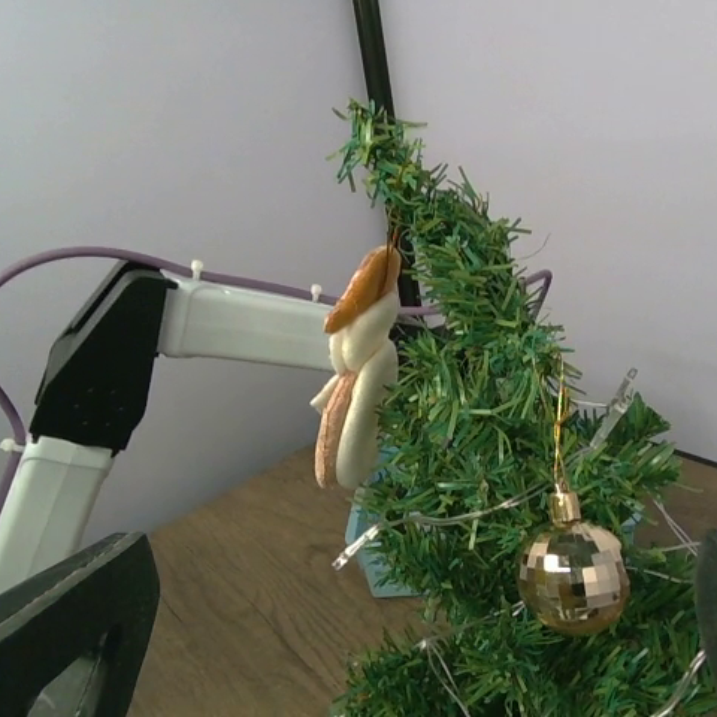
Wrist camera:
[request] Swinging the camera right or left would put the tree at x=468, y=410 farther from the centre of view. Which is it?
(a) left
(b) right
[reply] a
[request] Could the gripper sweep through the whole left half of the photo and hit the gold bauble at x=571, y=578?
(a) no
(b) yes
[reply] a
